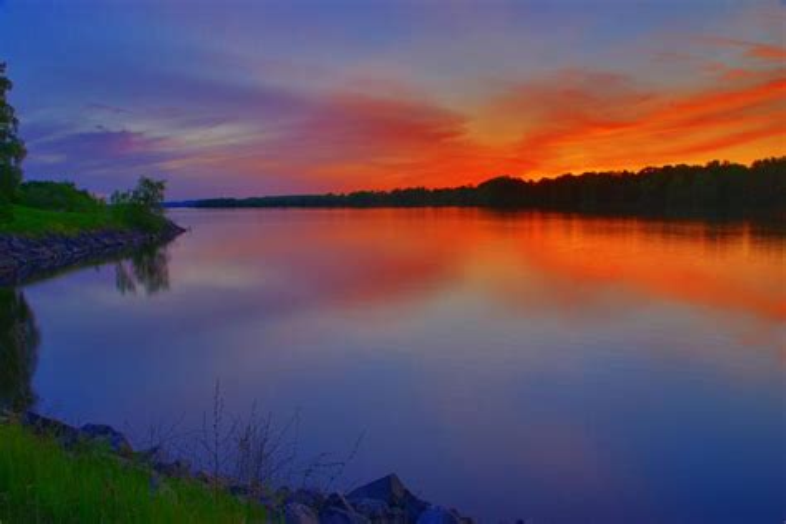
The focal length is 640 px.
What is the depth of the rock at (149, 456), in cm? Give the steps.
Endpoints: (136, 457), (162, 448)
Physical size ≈ 34.2 cm
Size in pixels = √((162 − 136)² + (457 − 448)²) = 28 px
Depth = focal length × physical size ÷ size in pixels = 640 × 34.2 ÷ 28 = 781.7 cm
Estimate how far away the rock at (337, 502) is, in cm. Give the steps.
Endpoints: (320, 506), (353, 508)
Physical size ≈ 34.7 cm
Size in pixels = √((353 − 320)² + (508 − 506)²) = 33 px
Depth = focal length × physical size ÷ size in pixels = 640 × 34.7 ÷ 33 = 673.0 cm
